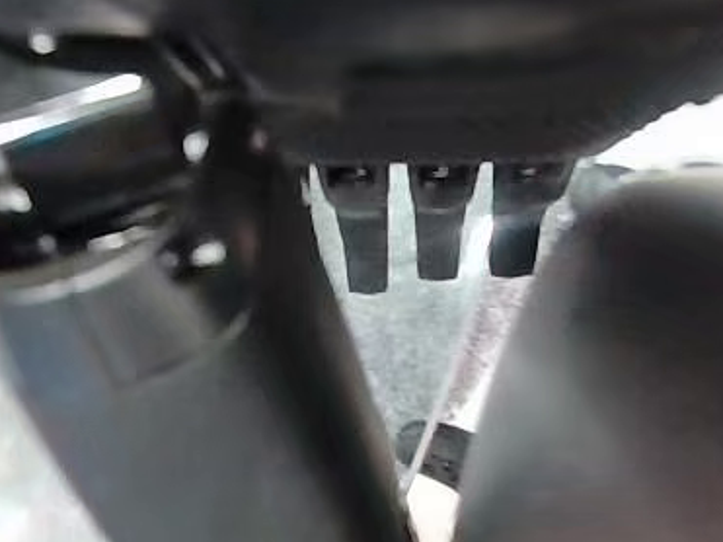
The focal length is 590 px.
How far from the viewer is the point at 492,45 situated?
53 mm

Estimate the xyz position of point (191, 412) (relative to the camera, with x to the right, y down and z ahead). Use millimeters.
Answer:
(-18, 15, 60)

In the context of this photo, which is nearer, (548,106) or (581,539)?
(548,106)

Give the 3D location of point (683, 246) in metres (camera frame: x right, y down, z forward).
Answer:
(0.068, -0.005, 0.124)

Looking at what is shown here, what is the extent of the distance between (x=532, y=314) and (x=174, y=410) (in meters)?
0.093

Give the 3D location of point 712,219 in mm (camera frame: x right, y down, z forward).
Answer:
(77, -11, 128)

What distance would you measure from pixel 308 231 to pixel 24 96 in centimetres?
3.0

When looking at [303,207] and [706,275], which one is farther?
[706,275]

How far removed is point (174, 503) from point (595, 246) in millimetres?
109

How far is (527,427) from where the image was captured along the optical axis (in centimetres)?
10.6

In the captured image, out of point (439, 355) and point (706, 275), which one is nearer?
point (706, 275)

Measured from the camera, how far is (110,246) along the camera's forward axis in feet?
0.182

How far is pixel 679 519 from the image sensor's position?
0.268ft

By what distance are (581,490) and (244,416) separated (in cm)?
6.0

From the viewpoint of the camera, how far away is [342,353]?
2.87 inches

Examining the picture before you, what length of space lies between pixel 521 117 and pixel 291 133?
24mm

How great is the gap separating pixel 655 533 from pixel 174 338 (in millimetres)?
74

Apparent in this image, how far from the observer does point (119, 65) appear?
5.3 cm

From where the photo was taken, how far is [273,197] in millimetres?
63

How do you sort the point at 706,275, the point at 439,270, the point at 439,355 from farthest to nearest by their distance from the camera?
the point at 439,355 > the point at 439,270 > the point at 706,275

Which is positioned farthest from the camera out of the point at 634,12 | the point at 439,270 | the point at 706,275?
the point at 439,270

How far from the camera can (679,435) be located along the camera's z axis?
92mm

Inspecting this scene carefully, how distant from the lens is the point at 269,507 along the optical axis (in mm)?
70
